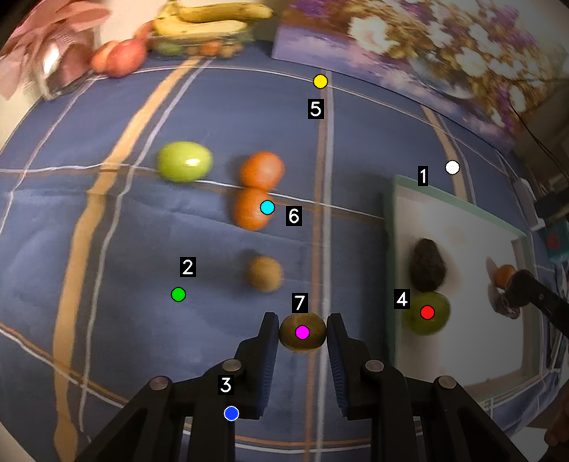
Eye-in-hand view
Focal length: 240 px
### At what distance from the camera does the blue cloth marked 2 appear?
~17.0 centimetres

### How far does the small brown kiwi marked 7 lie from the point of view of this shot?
~10.5 centimetres

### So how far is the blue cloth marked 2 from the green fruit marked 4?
~19.8 centimetres

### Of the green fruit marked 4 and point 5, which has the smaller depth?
the green fruit marked 4

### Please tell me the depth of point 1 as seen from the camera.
~29.2 centimetres

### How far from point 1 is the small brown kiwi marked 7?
~33.9 centimetres

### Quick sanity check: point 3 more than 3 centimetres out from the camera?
yes

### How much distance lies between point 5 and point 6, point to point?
~26.5 centimetres

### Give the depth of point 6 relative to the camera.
~18.6 centimetres

